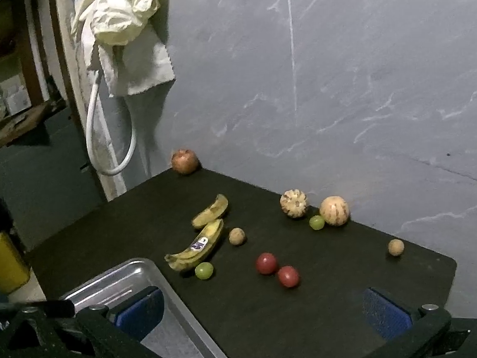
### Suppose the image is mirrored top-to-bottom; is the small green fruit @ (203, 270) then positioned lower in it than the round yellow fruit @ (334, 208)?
No.

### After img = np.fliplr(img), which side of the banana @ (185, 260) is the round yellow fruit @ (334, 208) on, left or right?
Left.

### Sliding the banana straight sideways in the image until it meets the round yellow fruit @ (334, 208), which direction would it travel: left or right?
Right.

